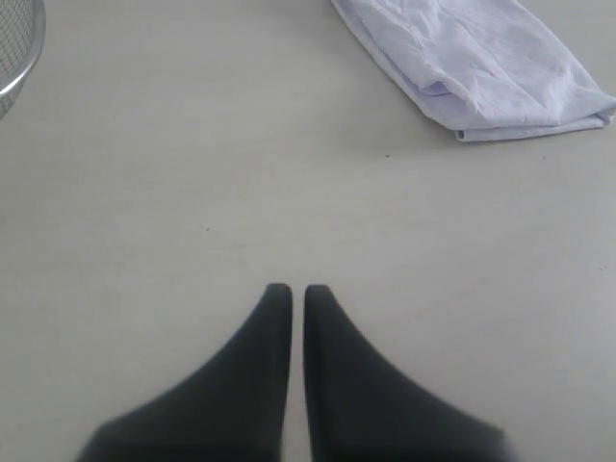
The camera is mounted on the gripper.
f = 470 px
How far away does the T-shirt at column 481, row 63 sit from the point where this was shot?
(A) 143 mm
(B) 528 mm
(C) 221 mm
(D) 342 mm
(B)
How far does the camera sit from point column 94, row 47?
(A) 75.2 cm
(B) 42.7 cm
(B)
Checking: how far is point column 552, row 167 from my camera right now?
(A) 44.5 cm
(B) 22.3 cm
(A)
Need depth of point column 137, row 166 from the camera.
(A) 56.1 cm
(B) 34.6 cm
(B)
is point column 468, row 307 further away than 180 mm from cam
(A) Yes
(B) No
(A)
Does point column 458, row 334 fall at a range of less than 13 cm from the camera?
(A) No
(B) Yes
(A)
